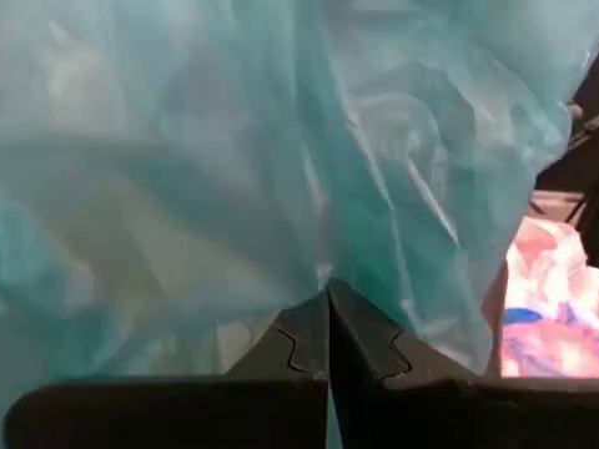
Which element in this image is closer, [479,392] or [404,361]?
[479,392]

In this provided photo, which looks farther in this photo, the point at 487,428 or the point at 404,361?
the point at 404,361

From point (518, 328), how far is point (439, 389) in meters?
0.329

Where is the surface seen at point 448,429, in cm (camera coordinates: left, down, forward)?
(-1.5, 2.1, 4.1)

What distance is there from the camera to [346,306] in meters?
0.085

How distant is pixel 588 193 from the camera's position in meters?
0.528

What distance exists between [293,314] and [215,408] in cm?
4.6

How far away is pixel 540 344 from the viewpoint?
0.324 m

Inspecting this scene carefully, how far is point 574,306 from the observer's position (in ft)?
1.153

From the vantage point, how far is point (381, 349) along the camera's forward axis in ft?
0.219

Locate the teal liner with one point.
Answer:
(202, 162)

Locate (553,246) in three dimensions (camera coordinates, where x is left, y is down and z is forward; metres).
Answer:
(-0.275, 0.024, 0.440)

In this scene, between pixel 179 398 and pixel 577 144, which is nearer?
pixel 179 398

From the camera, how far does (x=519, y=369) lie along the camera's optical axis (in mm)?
315

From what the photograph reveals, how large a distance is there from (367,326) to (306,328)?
12 mm

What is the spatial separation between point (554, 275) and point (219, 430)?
441 millimetres

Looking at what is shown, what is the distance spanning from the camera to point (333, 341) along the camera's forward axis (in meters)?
0.083

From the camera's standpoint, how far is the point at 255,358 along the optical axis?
0.063m
